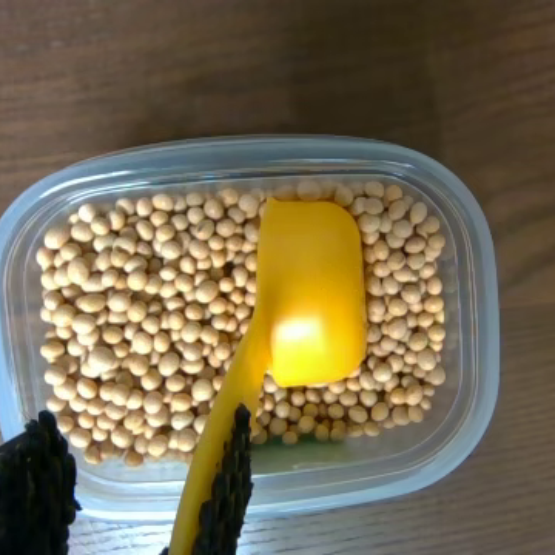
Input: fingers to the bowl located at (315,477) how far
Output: roughly 8 cm
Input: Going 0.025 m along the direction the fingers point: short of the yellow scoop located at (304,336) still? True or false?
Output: true
